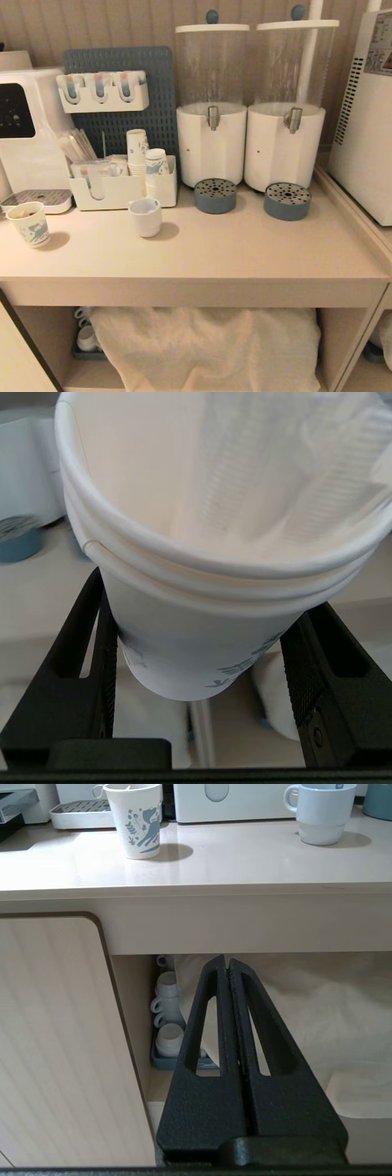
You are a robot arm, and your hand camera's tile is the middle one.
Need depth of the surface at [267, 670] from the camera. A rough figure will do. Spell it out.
Seven hundred eighty-eight millimetres
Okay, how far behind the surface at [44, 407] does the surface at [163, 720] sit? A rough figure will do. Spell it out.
One hundred sixty-one millimetres
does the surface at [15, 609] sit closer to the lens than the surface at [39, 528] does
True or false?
True
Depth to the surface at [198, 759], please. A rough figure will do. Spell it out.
Eight hundred twenty-eight millimetres
